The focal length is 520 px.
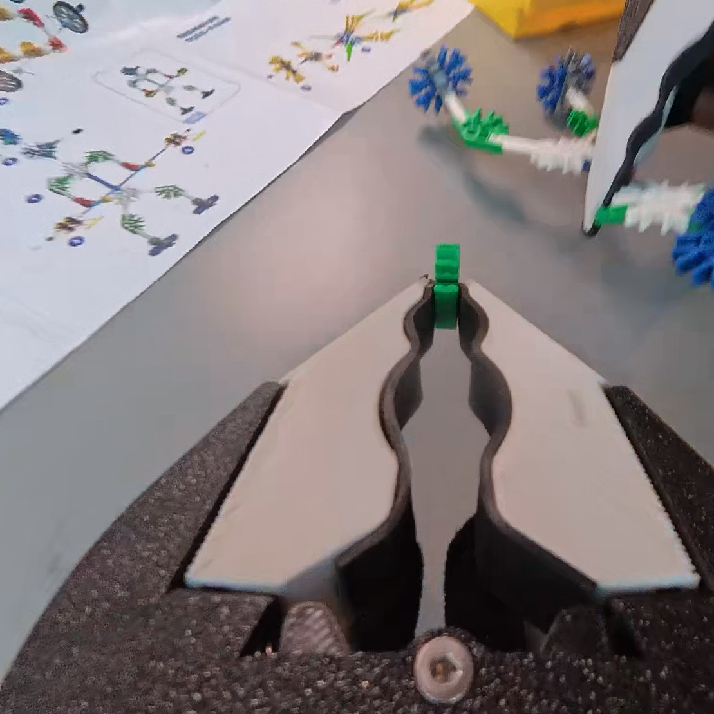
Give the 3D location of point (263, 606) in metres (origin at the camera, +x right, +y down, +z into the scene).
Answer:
(-0.010, 0.029, 0.066)

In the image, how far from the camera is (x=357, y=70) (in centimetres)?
33.9

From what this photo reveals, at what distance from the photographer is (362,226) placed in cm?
26.7

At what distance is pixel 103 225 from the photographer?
0.272 metres

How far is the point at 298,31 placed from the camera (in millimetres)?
361

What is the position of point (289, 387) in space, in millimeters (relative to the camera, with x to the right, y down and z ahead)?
(-11, 5, 100)

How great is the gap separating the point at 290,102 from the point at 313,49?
0.060 metres

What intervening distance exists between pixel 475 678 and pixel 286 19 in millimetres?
422

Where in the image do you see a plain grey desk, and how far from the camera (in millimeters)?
[261,290], 248 millimeters

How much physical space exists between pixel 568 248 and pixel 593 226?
6.7cm

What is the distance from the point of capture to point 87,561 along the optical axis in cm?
7.5

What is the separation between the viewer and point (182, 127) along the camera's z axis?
31.1cm

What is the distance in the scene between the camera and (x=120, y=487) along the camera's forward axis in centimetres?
20.4

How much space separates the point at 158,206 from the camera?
0.278 m

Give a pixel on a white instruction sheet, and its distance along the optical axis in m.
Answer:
(56, 150), 0.301 m
